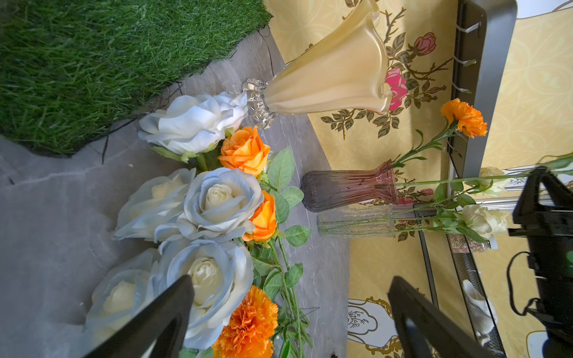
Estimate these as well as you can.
the marigold near (x=456, y=109) from gripper fingertips (millimetres):
409
planar gripper move to the cream-amber vase near (x=335, y=77) (millimetres; use signs: + is right and down):
(66, -74)
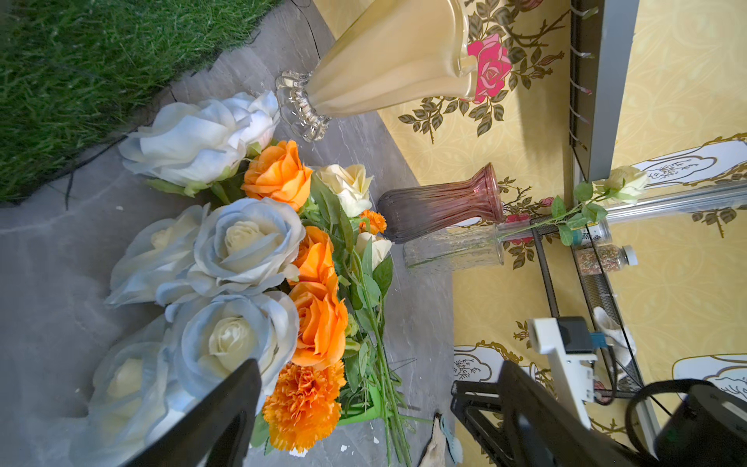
the cream-amber vase near (x=398, y=59) from gripper fingertips (millimetres):
266
planar gripper move to the marigold near (x=302, y=407) (millimetres; positive means right and down):
(-60, 133)
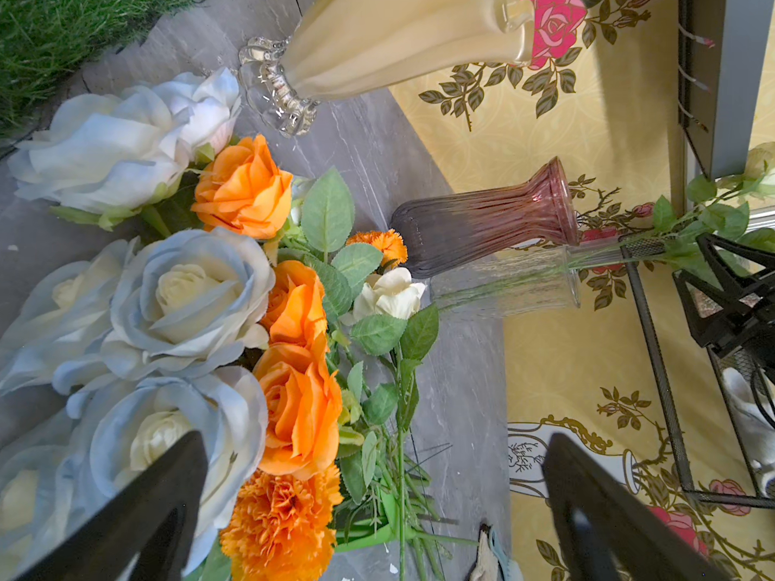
the cream-amber vase near (x=419, y=8) from gripper fingertips (millimetres):
248
